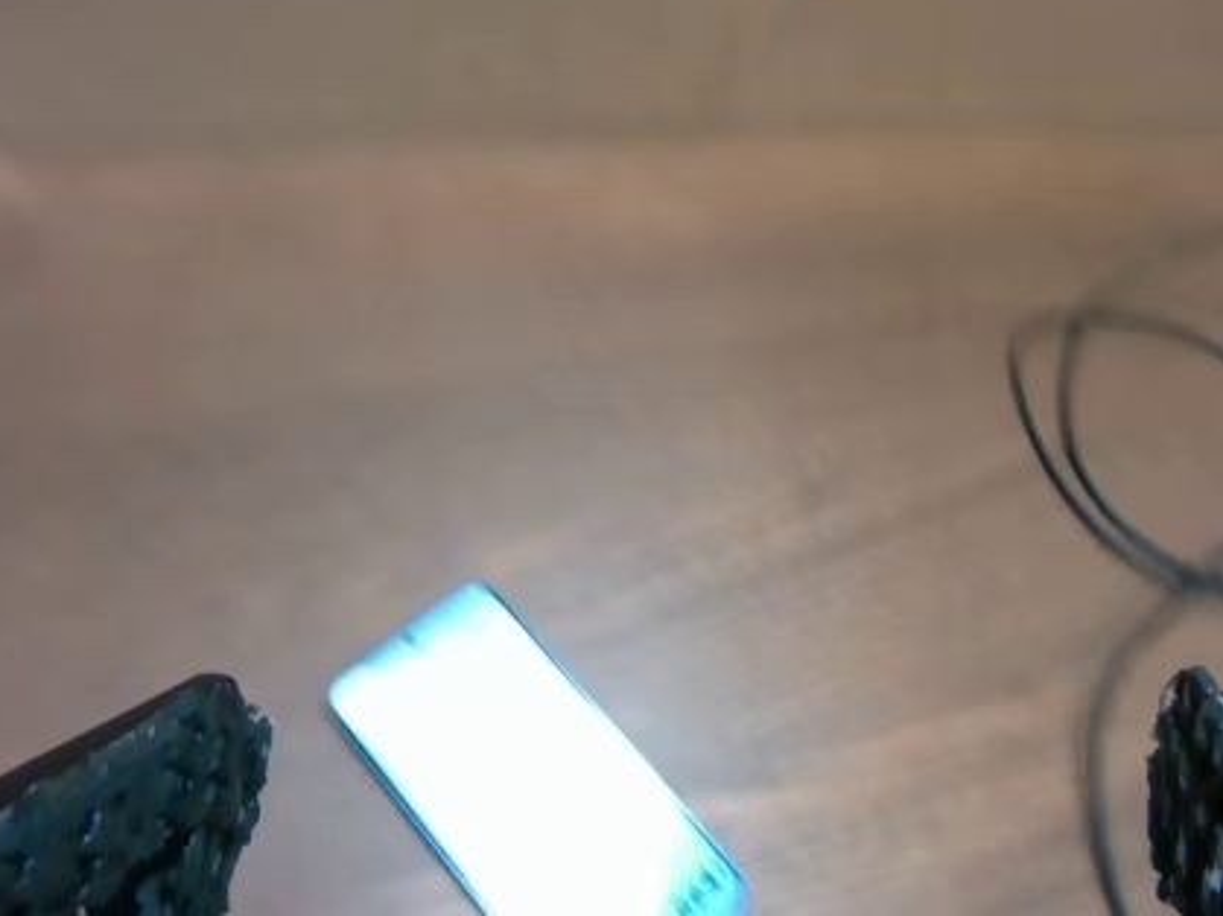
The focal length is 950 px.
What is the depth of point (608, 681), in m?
0.389
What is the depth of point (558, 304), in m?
0.490
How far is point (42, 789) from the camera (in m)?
0.068
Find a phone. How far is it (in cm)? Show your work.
Location: (561, 832)
Edges: (453, 867), (616, 729)
Apparent span = √((616 − 453)² + (867 − 729)²) = 214 px
Actual span ≈ 7.4 cm
Depth = focal length × actual span / apparent span = 950 × 7.4 / 214 = 32.9 cm
